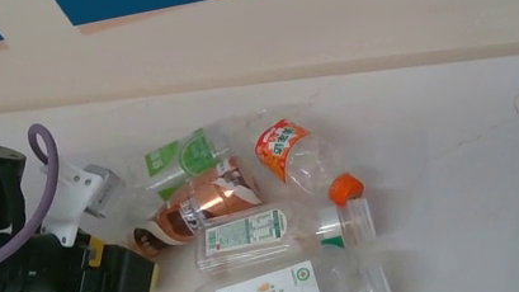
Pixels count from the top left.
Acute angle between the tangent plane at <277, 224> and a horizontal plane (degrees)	5
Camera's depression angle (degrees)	46
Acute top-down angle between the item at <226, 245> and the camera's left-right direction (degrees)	9
